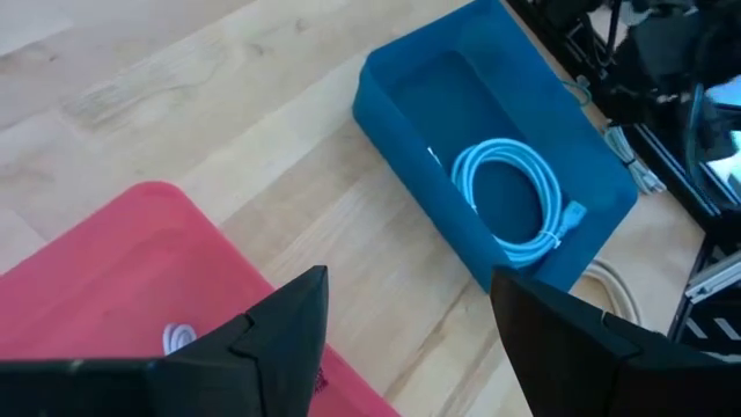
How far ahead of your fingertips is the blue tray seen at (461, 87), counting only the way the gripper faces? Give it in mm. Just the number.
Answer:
337
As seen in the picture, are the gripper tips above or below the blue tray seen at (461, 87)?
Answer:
below
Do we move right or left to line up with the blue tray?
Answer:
right
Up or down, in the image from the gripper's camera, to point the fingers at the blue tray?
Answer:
up
